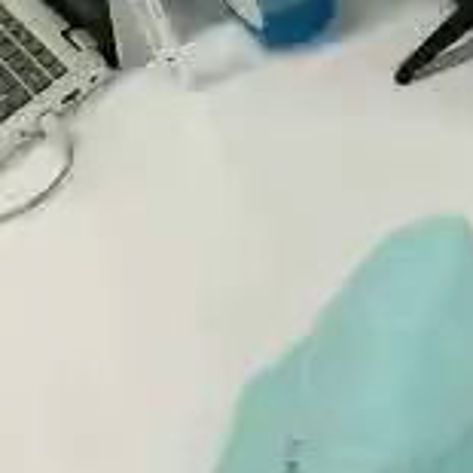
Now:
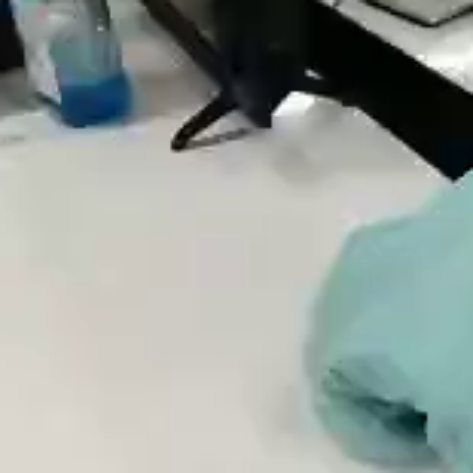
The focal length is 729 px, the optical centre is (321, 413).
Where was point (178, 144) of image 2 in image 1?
[404, 77]
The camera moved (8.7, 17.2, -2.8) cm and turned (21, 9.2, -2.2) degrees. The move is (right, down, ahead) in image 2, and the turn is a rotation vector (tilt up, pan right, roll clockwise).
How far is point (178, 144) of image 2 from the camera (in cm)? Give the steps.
Same point in image 1: (404, 77)
Lens distortion: small
Corrected for the turn = (404, 77) rotated by (-21, -9.2, 2.2) degrees = (290, 368)
Disparity in y = 368 − 144 = 224 px
Pixels from centre = 368 − 413 = -45 px
Depth = (focal length × move down − pixels from centre × move ahead) / disparity = (729 × 17.2 − (-45) × (-2.8)) / 224 = (12538.8 − 126) / 224 = 12412.8 / 224 = 55.4 cm
